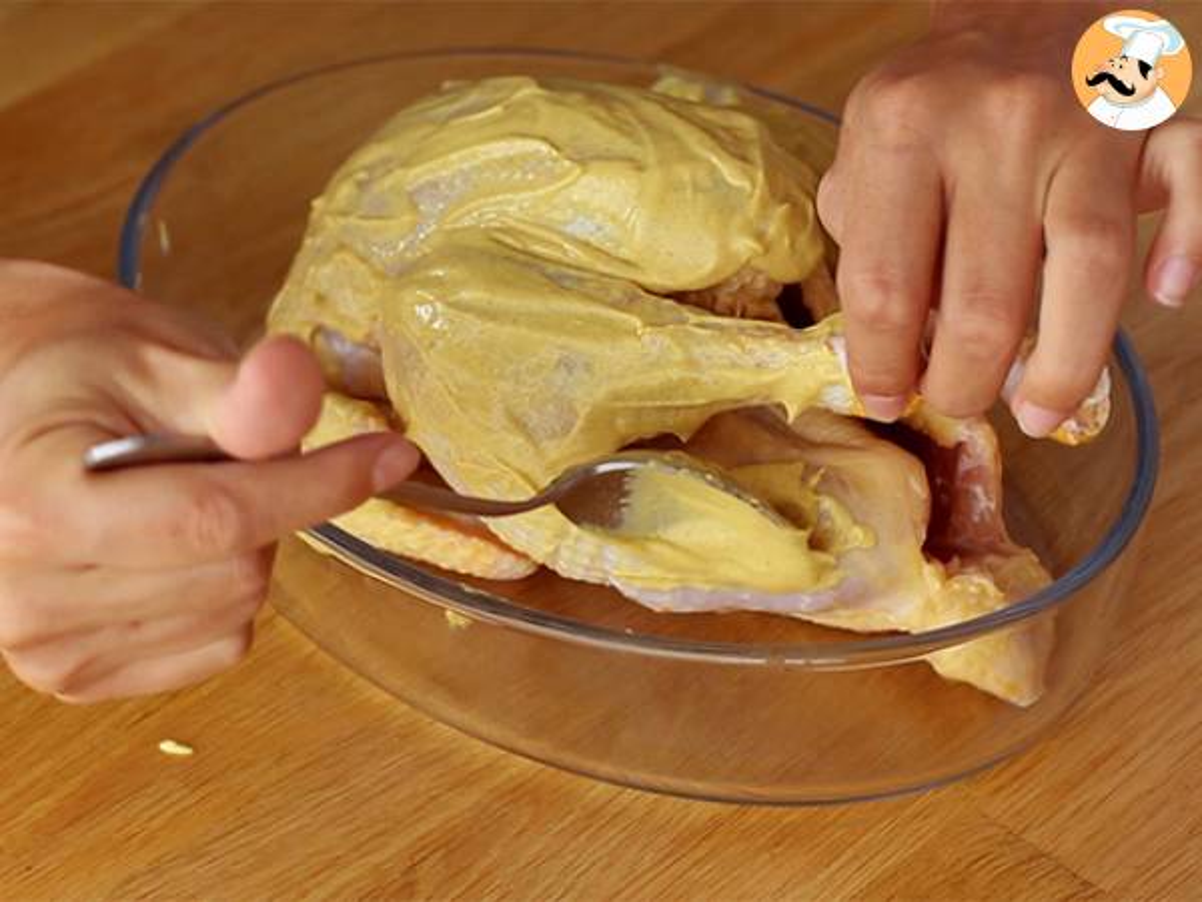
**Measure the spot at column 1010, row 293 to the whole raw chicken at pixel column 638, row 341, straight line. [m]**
0.131 metres

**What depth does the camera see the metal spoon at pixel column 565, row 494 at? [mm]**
893 millimetres

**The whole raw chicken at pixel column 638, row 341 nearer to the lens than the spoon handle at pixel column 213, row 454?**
no

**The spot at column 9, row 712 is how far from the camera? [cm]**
88.6 centimetres

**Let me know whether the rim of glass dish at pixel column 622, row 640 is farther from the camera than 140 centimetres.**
no

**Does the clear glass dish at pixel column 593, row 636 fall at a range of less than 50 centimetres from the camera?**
no

